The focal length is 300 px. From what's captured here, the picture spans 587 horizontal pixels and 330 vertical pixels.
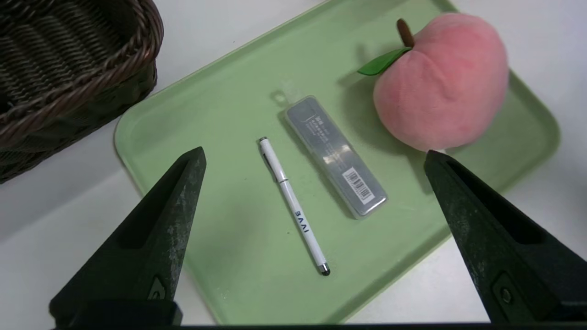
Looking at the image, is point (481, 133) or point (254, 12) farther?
point (254, 12)

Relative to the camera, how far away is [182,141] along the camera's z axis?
0.940ft

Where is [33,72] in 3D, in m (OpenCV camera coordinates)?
(-0.256, -0.093, 0.288)

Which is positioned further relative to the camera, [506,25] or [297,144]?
[506,25]

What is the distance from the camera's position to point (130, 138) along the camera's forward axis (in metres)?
0.283

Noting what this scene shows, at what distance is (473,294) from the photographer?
26.8 cm

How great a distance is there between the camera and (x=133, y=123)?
28.6 centimetres

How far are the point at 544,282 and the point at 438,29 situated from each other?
0.778 ft

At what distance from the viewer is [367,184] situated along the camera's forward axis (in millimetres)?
270

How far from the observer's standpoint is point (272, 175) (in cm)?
28.3

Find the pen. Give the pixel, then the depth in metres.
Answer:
(293, 206), 0.270 metres

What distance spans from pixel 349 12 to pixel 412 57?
5.06 inches

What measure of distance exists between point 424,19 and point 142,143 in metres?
0.333

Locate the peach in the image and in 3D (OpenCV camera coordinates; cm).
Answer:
(440, 82), at (11.3, -6.5, 22.5)

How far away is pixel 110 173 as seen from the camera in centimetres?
27.7

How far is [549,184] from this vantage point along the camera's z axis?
29.7cm

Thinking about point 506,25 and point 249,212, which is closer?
point 249,212

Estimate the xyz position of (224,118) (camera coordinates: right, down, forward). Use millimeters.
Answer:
(-69, -49, 294)

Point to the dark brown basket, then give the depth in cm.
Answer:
(68,68), 29.2 cm
